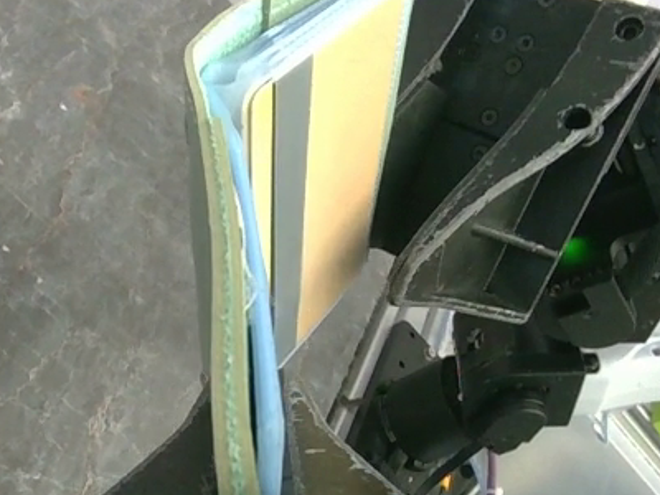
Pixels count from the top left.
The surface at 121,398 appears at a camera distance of 366 millimeters.
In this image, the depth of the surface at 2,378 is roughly 324 millimeters.
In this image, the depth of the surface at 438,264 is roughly 190 millimeters.
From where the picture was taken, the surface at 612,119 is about 228 millimeters away.
